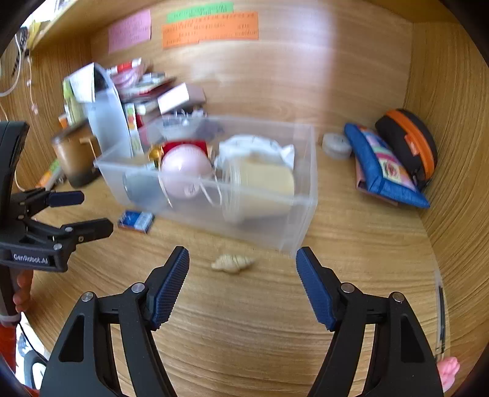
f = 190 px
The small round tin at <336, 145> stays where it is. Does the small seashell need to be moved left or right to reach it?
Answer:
right
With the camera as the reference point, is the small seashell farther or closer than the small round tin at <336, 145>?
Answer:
closer
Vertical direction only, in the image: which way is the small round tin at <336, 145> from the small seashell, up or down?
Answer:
up
